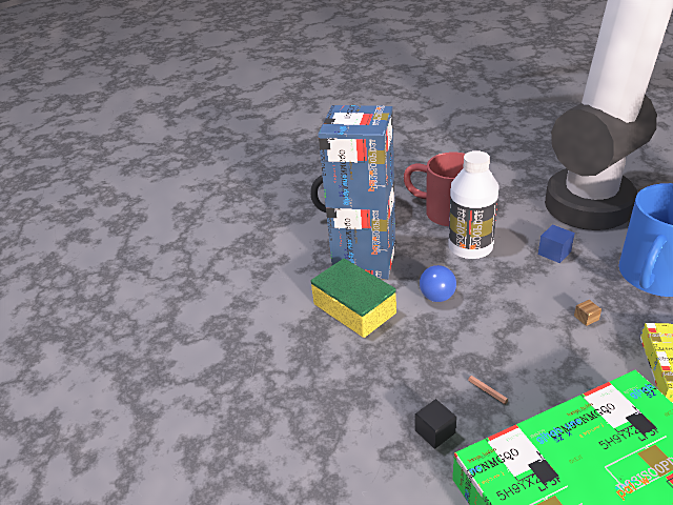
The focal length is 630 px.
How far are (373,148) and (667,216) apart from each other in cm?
37.3

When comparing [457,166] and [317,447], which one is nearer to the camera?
[317,447]

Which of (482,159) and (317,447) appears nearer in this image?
(317,447)

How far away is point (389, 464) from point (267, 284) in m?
0.297

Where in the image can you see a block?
(555,243)

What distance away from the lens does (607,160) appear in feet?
2.475

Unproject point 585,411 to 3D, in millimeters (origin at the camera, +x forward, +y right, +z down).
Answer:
(554, 220, 141)

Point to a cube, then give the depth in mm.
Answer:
[587,312], 682 mm

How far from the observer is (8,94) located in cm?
136.0

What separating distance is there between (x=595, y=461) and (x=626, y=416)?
59mm

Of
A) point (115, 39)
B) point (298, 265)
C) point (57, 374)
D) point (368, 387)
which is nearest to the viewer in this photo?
point (368, 387)

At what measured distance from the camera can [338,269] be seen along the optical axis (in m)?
0.740

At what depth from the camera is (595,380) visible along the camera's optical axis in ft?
2.074

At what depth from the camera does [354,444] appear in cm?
59.5

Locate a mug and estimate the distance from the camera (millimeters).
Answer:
(650, 241), 692 millimeters

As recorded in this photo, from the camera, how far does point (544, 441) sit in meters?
0.534

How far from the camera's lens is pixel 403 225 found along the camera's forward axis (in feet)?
2.843

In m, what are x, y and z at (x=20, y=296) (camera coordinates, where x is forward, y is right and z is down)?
(0.809, -0.408, 0.056)

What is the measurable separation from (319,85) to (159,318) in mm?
684

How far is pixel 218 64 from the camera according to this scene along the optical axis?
1.403m
